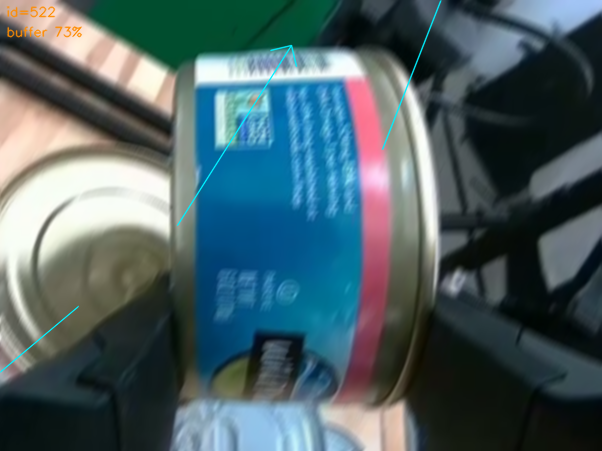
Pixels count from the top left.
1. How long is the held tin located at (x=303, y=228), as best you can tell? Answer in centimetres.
7.2
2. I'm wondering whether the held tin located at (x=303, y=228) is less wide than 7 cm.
yes
